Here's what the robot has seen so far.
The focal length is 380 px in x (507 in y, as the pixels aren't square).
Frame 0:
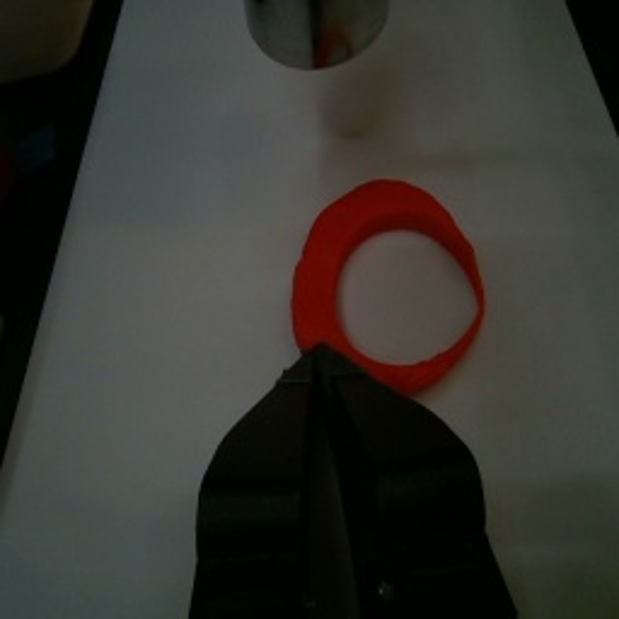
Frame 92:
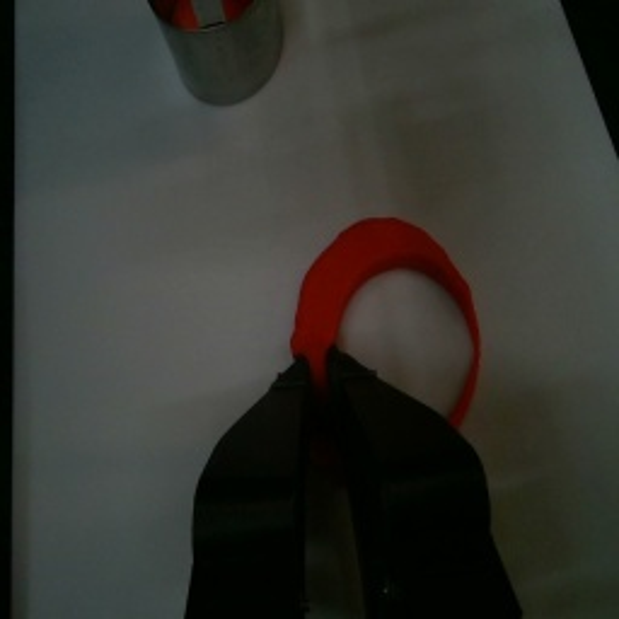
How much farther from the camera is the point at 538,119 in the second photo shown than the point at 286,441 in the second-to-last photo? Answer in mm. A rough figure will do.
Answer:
77
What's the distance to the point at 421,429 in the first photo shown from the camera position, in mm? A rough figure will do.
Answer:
85
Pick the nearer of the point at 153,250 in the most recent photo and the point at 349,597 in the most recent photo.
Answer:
point at 349,597 in the most recent photo
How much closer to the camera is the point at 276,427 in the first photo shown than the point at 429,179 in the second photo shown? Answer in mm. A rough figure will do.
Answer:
69
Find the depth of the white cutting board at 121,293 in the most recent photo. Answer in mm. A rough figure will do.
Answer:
162
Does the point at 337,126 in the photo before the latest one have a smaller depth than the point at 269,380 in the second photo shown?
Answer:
nope
